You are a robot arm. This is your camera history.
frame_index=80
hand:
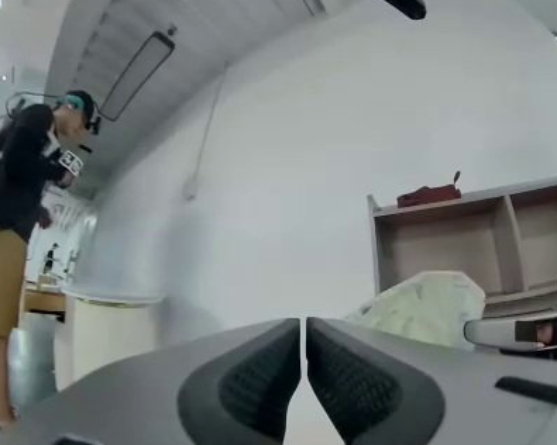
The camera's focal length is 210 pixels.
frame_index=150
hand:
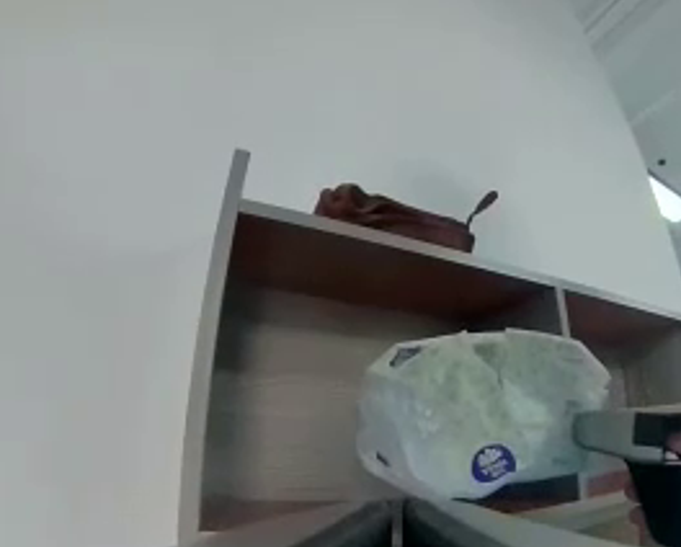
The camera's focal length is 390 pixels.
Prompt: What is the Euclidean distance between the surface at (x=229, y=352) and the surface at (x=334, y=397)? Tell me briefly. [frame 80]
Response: About 5.4cm.

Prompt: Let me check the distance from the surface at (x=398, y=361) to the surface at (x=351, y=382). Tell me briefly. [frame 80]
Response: Around 2.2cm.

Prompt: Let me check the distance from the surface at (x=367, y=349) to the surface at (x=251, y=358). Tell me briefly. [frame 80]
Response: Best guess: 4.3cm.

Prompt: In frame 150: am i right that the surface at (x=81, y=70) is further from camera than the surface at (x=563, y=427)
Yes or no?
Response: Yes

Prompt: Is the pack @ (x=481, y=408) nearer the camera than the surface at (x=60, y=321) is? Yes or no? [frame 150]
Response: Yes

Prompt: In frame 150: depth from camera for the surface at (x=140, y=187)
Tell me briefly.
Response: 40.5cm from the camera.

